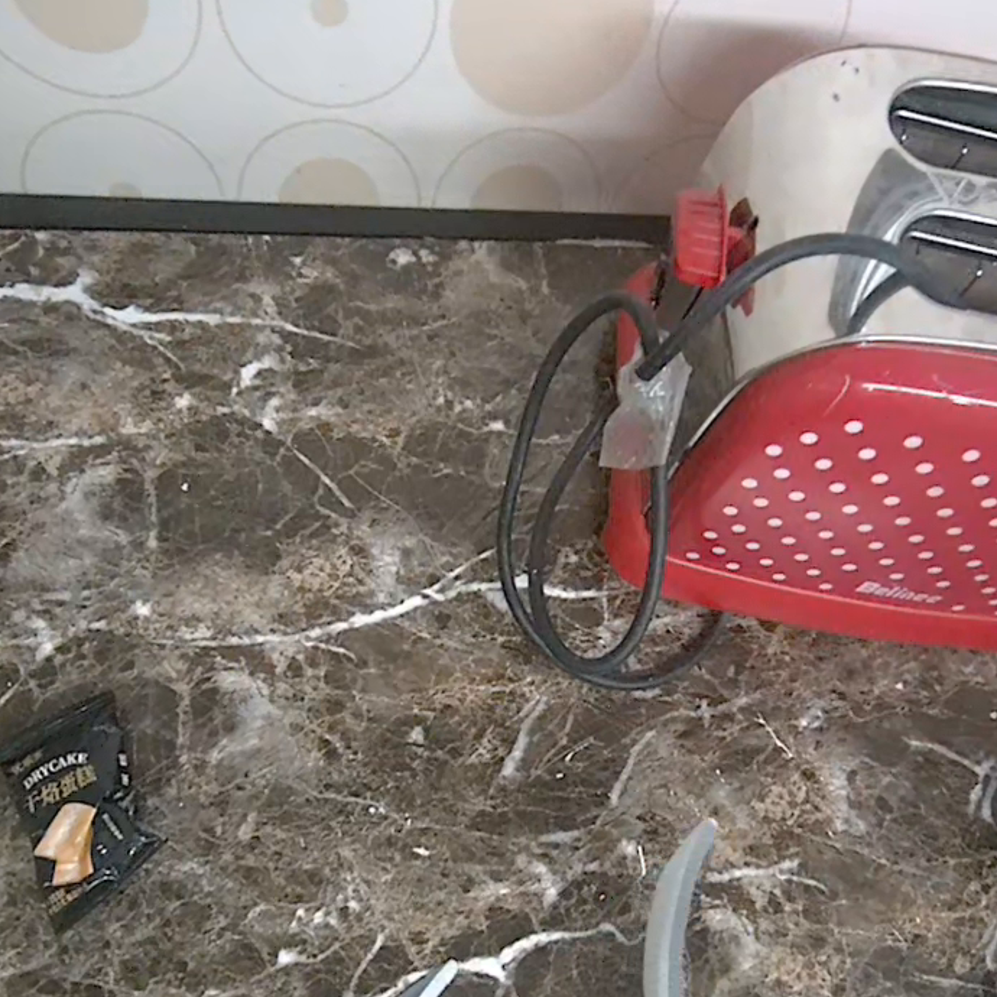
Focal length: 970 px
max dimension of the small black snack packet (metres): 0.08
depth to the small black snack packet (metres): 0.40
